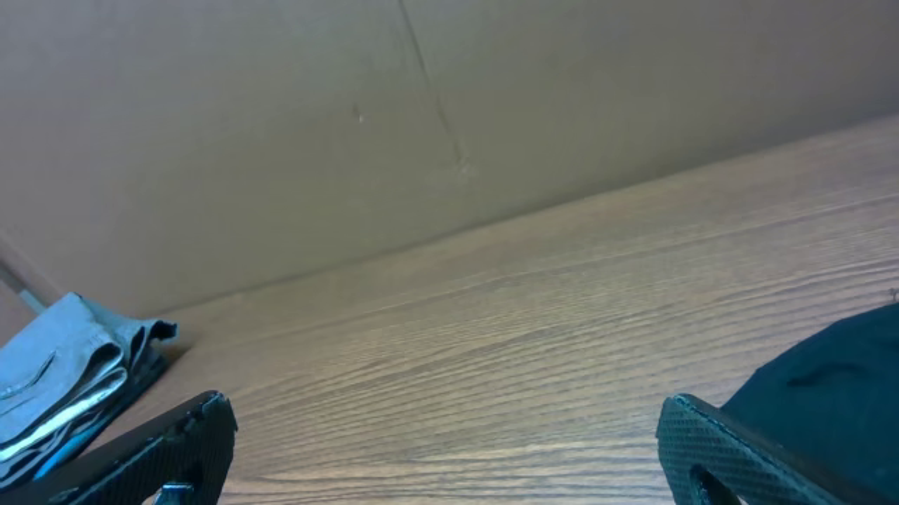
(1) What's the approach-axis offset to the black fabric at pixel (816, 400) from the fingertips? In mm, please.
Solution: Close to 122 mm.
(2) side-to-side offset of the black fabric from fingertips
In mm, please.
Solution: For the black fabric: 205 mm right.
